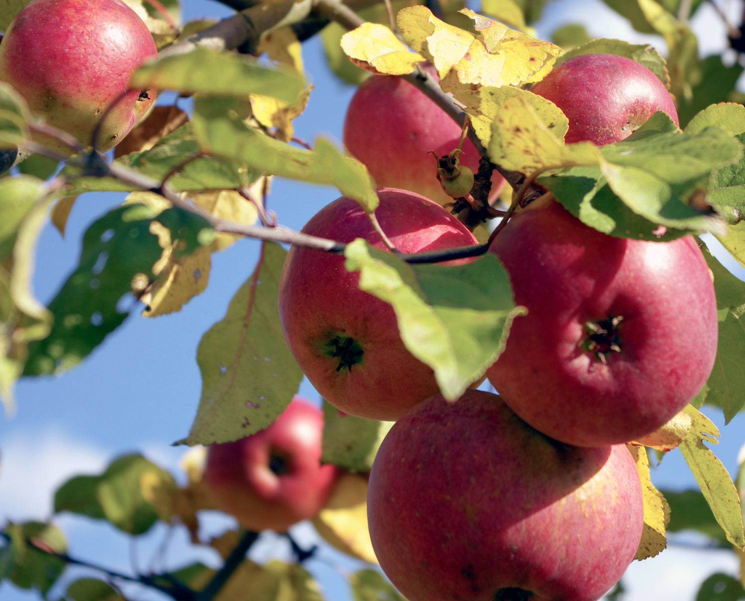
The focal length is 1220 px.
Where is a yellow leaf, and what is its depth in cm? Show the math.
Location: (474, 50)
Opposite edges: (401, 31), (549, 67)
Size in the image = sqrt((549 - 401)**2 + (67 - 31)**2) = 152 px
Actual size ~ 4.7 cm
Depth = focal length * actual size / size in the image = 1220 * 4.7 / 152 = 37.7 cm
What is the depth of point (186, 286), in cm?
46.4
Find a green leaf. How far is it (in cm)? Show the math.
Location: (246, 360)
Opposite edges: (225, 440), (276, 244)
Size in the image = sqrt((276 - 225)**2 + (440 - 244)**2) = 203 px
Actual size ~ 7.4 cm
Depth = focal length * actual size / size in the image = 1220 * 7.4 / 203 = 44.5 cm
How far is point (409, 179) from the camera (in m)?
0.48
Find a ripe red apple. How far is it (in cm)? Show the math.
Location: (603, 328)
Opposite edges: (531, 205), (659, 426)
Size in the image = sqrt((659 - 531)**2 + (426 - 205)**2) = 255 px
Actual size ~ 6.9 cm
Depth = focal length * actual size / size in the image = 1220 * 6.9 / 255 = 33.0 cm
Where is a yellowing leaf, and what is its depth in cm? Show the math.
Location: (650, 509)
Opposite edges: (642, 447), (656, 553)
Size in the image = sqrt((656 - 642)**2 + (553 - 447)**2) = 107 px
Actual size ~ 3.5 cm
Depth = focal length * actual size / size in the image = 1220 * 3.5 / 107 = 39.9 cm
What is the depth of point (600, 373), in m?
0.33
